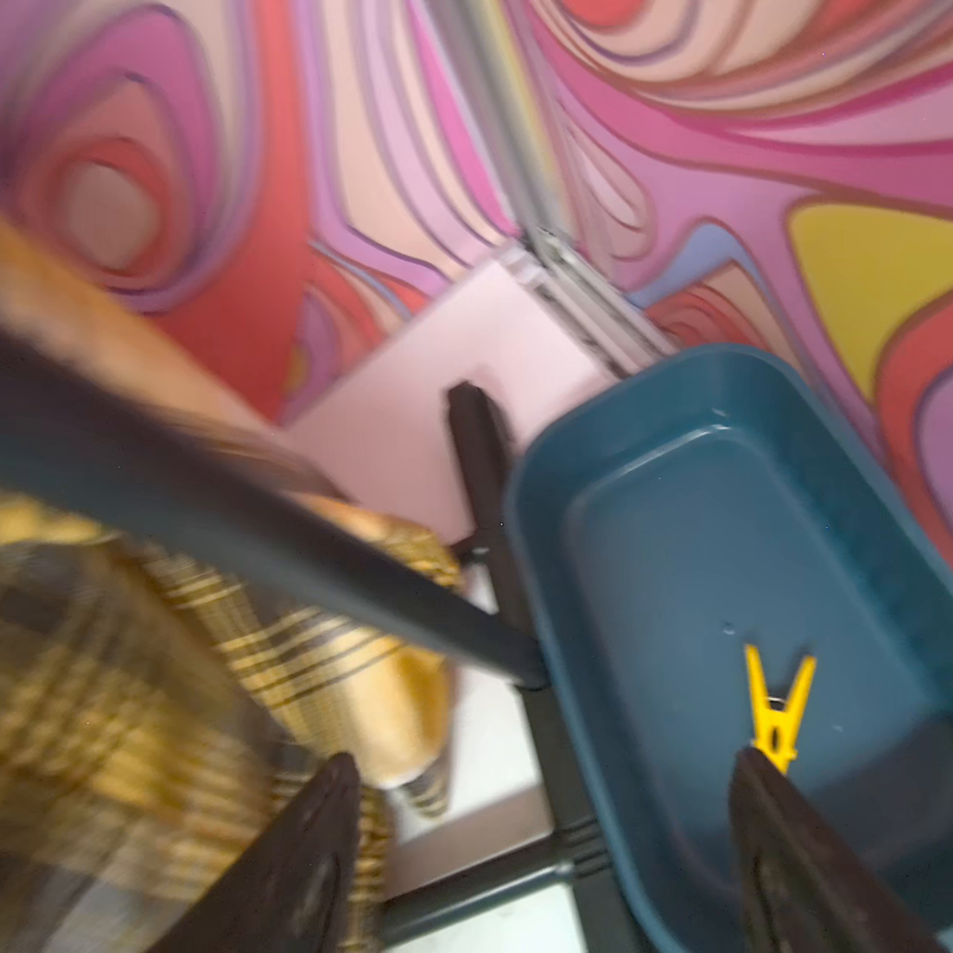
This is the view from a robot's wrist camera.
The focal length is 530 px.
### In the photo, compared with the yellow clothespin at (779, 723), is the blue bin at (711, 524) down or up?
Up.

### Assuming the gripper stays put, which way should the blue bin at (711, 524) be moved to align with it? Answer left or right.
Left.

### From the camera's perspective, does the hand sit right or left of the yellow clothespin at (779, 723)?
Left.

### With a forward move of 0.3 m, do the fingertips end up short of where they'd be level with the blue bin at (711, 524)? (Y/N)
N.

